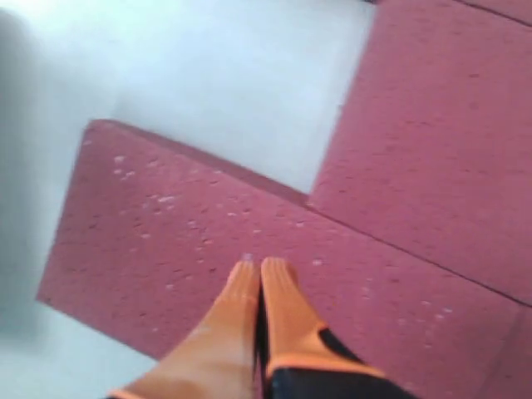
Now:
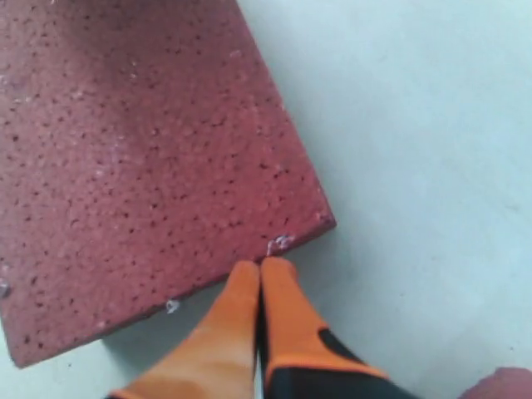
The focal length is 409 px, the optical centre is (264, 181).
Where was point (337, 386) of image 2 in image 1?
on the gripper
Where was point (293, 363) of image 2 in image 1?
on the gripper
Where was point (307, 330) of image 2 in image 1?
on the gripper
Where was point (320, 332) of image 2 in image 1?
on the gripper
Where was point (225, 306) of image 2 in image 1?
on the gripper
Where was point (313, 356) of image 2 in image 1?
on the gripper
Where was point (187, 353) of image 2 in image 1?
on the gripper
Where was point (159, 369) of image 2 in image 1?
on the gripper
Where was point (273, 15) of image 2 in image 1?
out of view
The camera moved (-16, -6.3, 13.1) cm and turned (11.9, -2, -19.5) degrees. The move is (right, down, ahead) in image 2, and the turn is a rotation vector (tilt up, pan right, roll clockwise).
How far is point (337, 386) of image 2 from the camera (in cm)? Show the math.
In image 1: it moves with the camera, so can't triangulate
Estimated depth ≈ 6.2 cm
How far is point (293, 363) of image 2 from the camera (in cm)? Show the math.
In image 1: it moves with the camera, so can't triangulate
Estimated depth ≈ 6.9 cm
